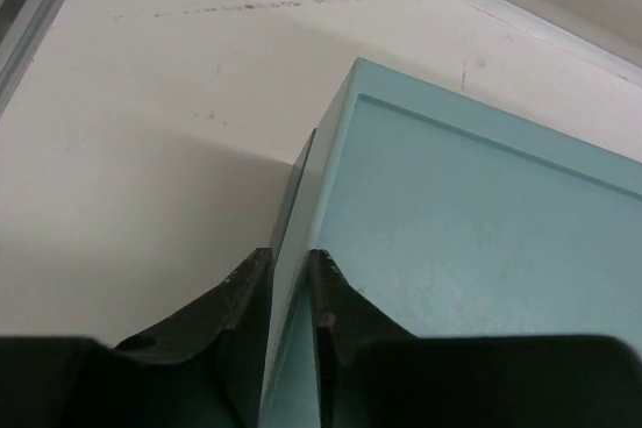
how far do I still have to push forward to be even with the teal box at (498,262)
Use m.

0.014 m from the fingertips.

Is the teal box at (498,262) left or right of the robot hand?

Right!

